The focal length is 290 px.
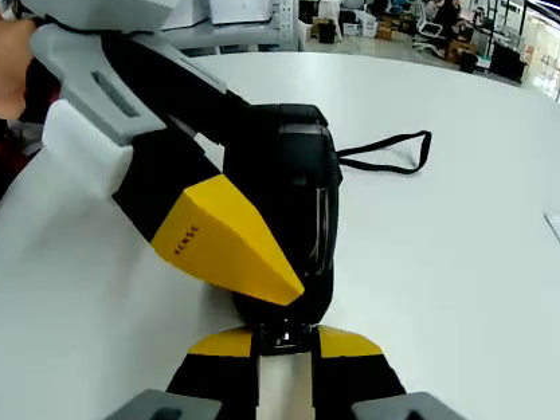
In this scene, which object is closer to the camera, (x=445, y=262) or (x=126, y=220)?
(x=445, y=262)

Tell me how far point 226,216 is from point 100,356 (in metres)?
0.118

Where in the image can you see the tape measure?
[292,176]

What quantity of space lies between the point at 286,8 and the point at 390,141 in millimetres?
848

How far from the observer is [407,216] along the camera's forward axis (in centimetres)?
18.5

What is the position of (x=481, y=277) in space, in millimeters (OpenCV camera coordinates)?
(128, 45, 145)

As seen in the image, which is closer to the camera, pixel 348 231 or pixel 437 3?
pixel 348 231

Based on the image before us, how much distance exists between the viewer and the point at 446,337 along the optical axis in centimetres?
12.1

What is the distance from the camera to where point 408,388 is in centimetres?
10.6

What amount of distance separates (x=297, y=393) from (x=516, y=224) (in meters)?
0.208

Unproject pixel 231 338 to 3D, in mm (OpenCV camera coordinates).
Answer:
(-18, 47, 95)

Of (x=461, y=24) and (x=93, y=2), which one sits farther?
(x=461, y=24)

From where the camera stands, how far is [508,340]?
11.2 cm

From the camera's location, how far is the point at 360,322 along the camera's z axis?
0.134m

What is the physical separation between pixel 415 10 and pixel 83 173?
5.581 meters

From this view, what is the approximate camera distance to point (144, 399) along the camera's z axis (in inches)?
2.17

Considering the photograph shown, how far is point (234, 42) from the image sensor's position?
36.34 inches

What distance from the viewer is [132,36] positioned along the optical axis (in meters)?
0.108
